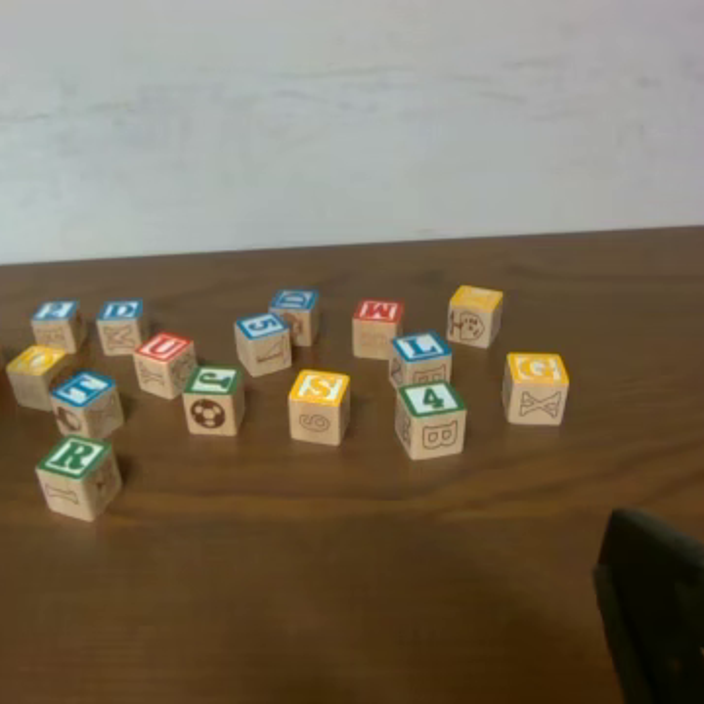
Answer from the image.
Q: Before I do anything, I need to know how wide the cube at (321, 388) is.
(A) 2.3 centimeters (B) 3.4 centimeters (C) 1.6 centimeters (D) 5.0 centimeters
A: (B)
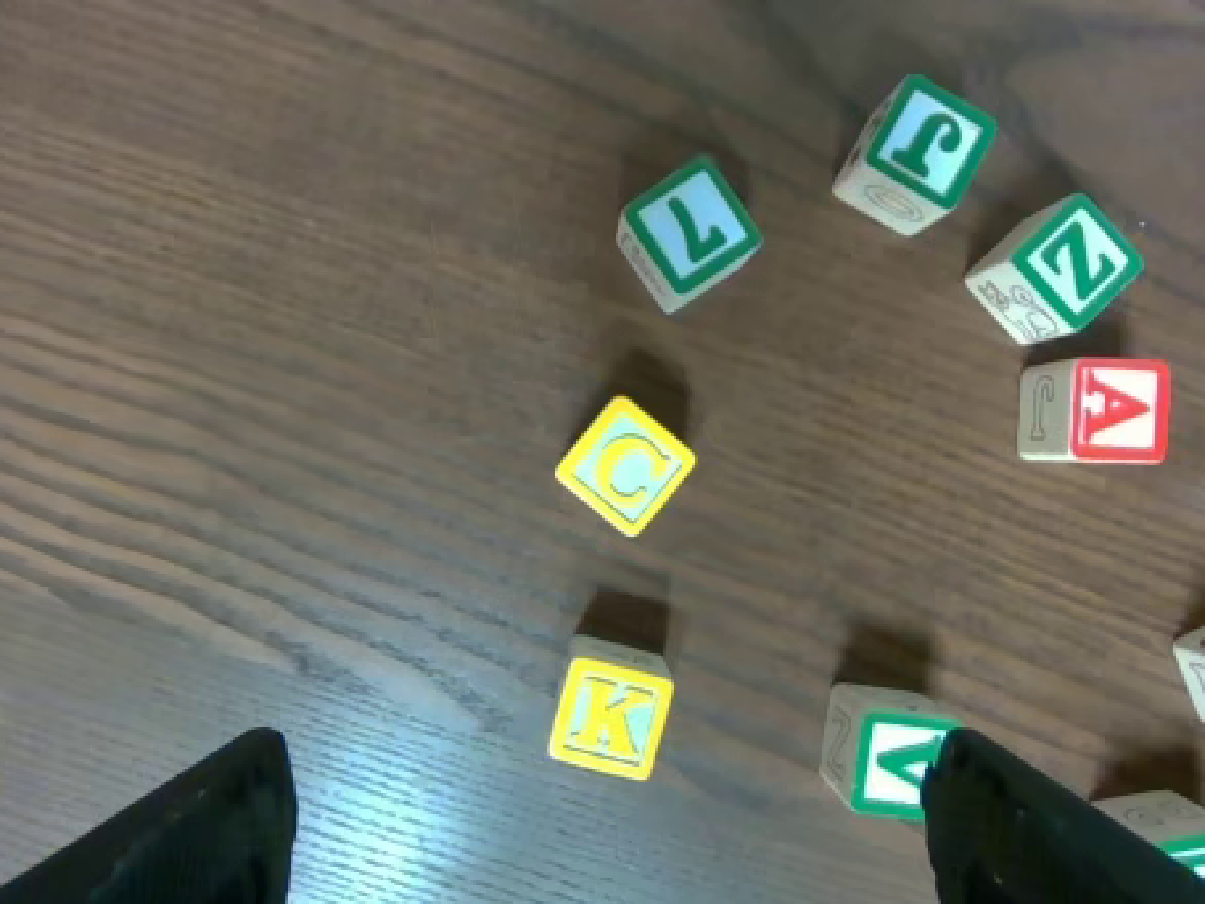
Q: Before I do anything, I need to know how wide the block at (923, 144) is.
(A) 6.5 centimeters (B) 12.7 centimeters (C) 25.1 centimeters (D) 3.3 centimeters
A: (D)
